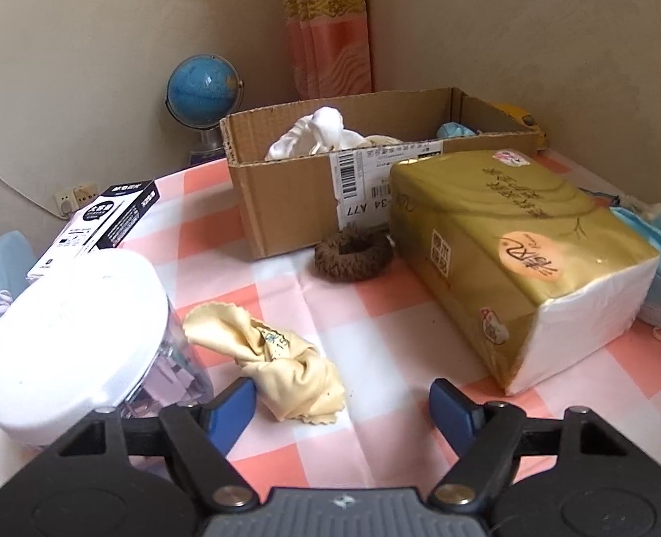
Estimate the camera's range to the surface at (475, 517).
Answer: Depth: 2.0 in.
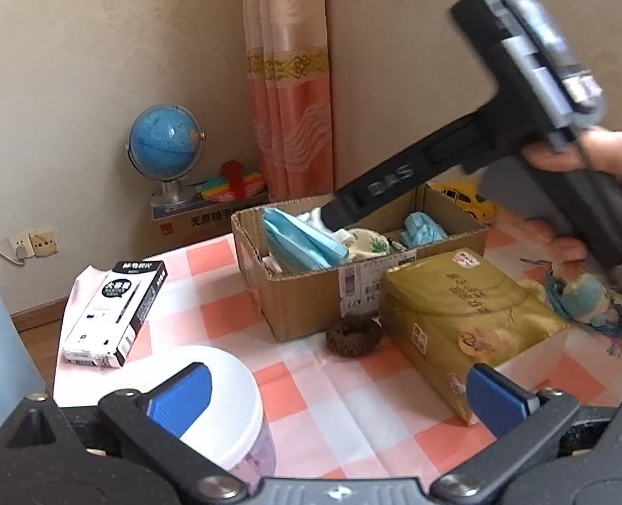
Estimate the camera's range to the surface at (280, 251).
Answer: Depth: 14.3 in.
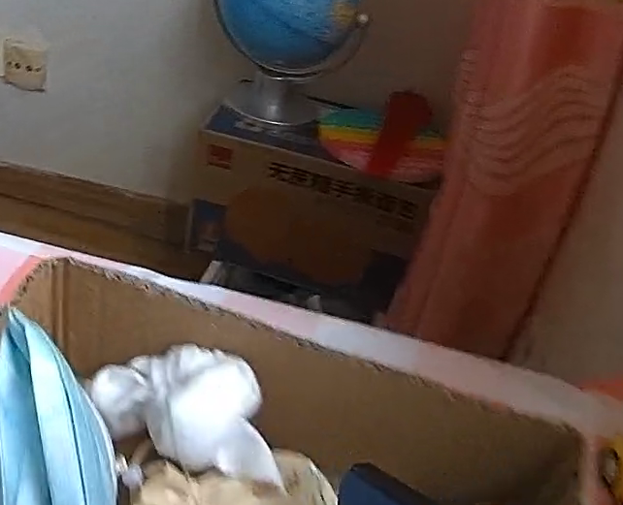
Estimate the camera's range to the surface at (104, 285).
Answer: Depth: 11.3 in.
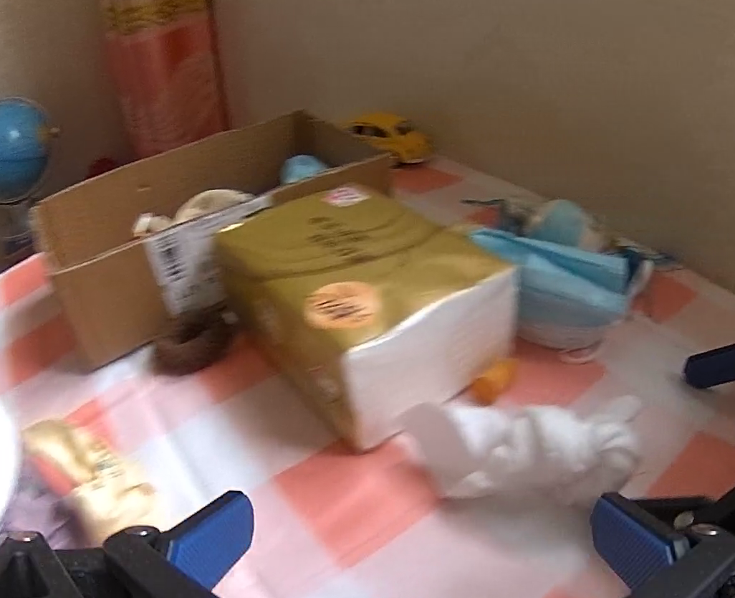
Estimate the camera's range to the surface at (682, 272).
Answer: Depth: 12.8 in.
